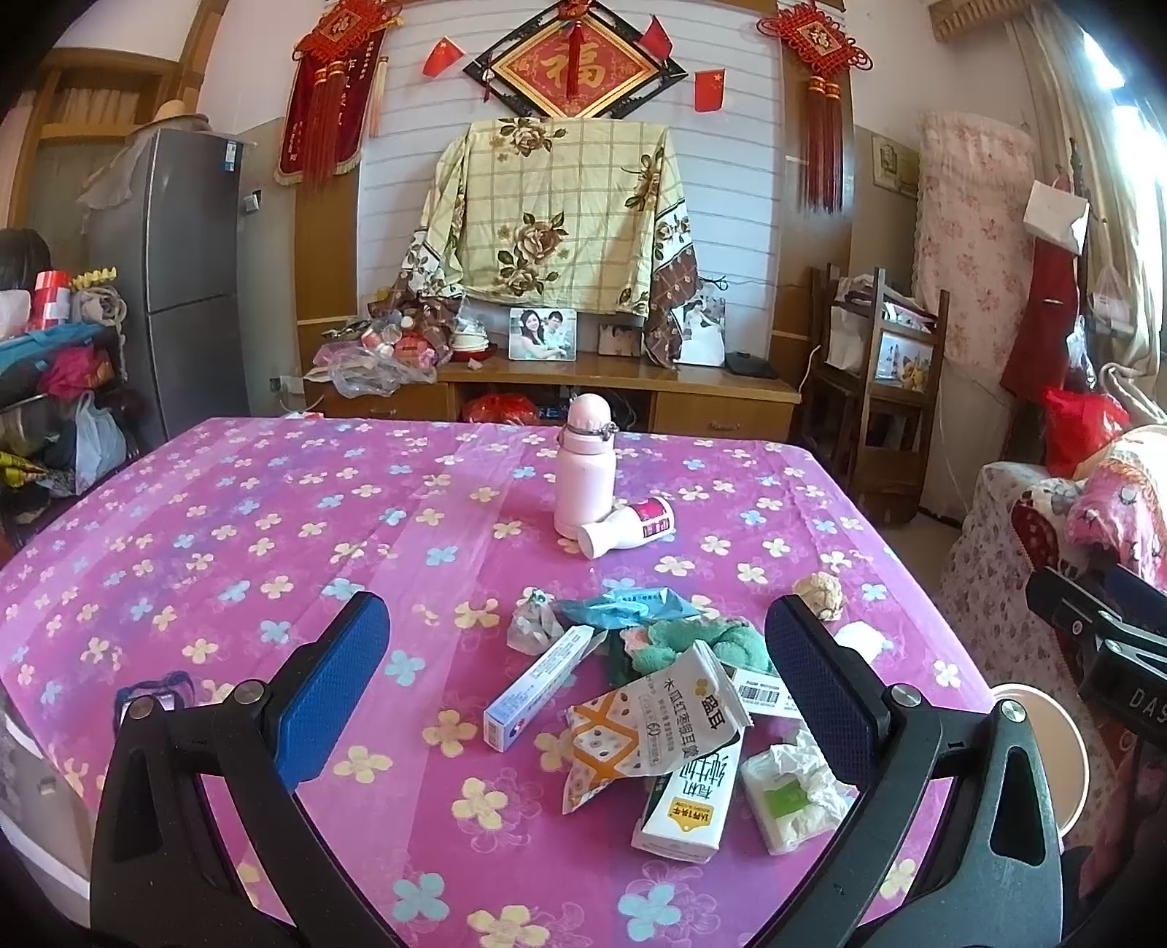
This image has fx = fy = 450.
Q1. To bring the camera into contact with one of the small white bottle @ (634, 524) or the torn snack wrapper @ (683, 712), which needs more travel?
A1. The small white bottle.

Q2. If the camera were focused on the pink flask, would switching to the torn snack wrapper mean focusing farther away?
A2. No.

